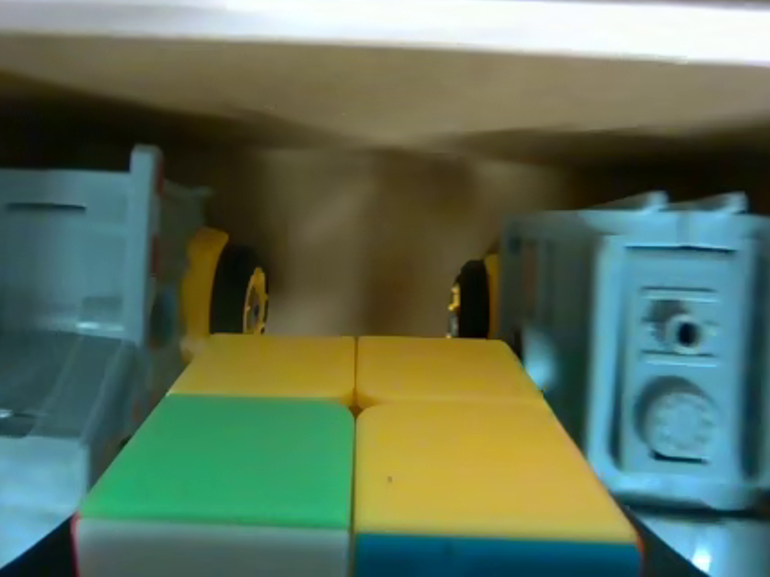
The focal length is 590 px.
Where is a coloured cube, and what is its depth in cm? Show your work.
Pixel: (220, 497)
Edge pixels: (96, 486), (349, 486)
Apparent span = 349 - 96 = 253 px
Actual span: about 2.7 cm
Depth = focal length * actual span / apparent span = 590 * 2.7 / 253 = 6.3 cm
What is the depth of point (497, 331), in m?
0.131
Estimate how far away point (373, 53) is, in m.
0.079
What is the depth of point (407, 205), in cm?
17.0
